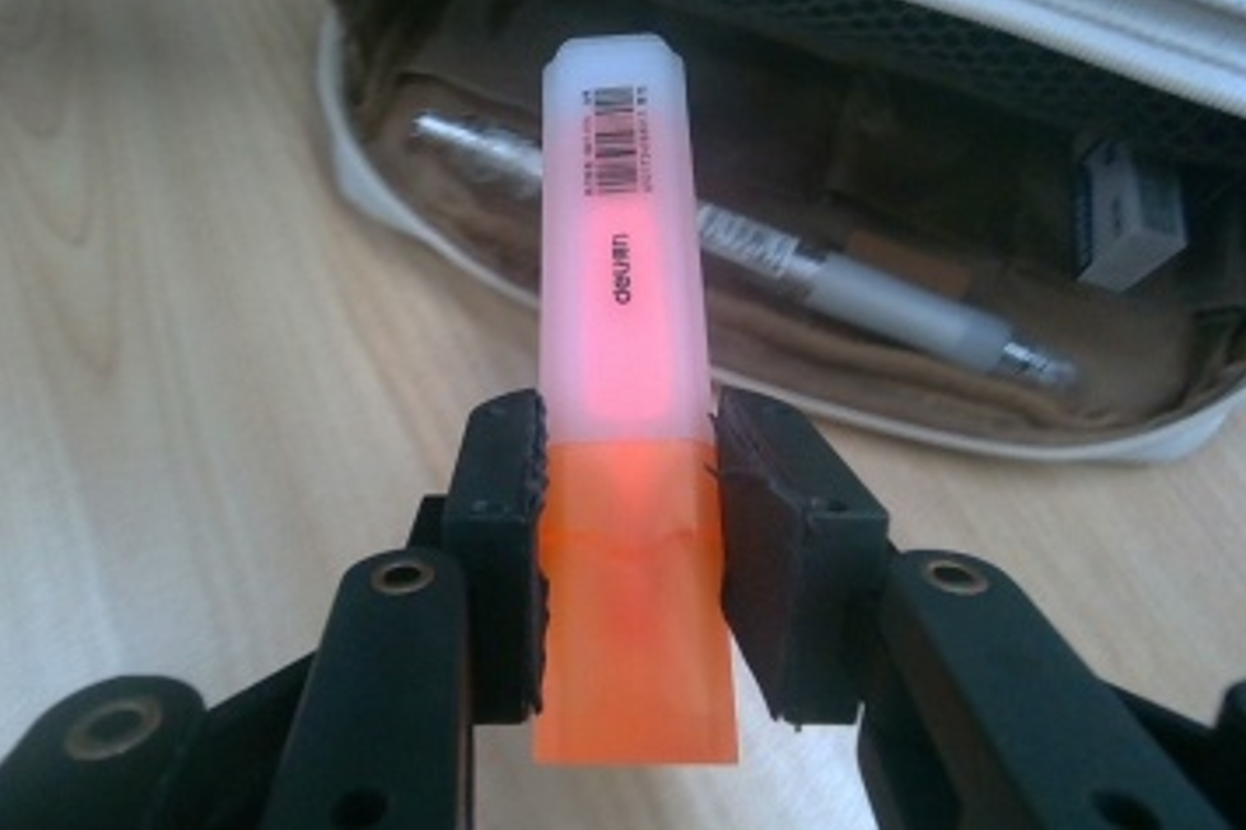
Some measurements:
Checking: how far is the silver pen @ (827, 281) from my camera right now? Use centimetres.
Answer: 15.6 cm
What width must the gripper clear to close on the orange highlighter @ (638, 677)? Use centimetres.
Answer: 1.9 cm
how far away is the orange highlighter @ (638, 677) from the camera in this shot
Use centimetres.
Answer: 7.5 cm
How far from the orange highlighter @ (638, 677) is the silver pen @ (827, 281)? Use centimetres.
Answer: 10.7 cm
